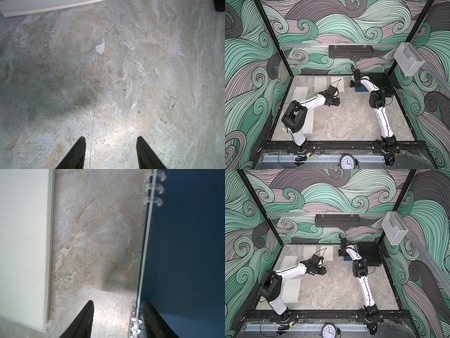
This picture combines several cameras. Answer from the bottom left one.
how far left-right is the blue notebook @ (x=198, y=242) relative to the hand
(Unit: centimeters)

right: 7.3

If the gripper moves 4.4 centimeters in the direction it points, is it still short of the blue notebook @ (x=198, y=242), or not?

No

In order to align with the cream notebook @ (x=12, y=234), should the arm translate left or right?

left

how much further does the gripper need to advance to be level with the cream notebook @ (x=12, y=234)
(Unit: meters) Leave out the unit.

0.053

